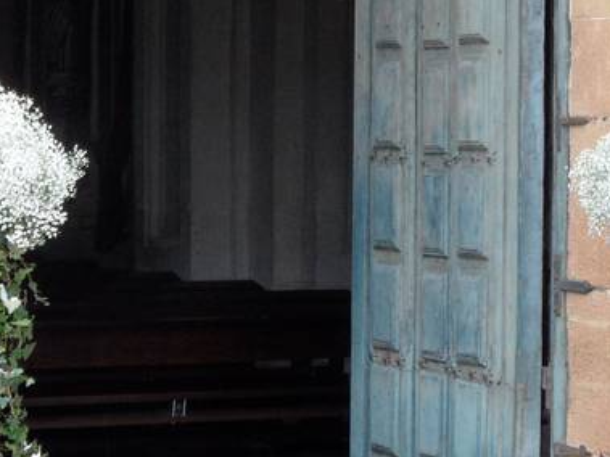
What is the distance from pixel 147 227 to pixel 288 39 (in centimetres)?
129

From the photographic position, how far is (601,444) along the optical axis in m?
6.16

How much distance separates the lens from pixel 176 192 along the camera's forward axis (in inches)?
475

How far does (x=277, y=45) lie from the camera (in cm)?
1191

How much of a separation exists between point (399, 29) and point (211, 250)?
5.21m

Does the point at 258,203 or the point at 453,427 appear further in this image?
the point at 258,203

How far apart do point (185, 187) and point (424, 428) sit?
542 cm

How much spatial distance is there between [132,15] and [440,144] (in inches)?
236

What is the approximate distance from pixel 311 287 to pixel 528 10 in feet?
18.8

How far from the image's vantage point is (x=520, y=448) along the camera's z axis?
250 inches

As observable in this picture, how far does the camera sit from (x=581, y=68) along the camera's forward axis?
6242mm

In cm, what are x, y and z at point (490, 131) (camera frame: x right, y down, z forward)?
(53, -28, 639)

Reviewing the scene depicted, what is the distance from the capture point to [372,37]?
6.92 m

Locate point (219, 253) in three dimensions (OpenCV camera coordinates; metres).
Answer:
(-0.46, 0.13, 11.89)

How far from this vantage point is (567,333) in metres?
6.27

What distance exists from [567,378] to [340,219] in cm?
568

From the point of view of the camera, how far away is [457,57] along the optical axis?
653 cm

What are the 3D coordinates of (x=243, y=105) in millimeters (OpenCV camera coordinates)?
(-327, -659, 11900)

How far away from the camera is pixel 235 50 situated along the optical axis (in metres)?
11.9
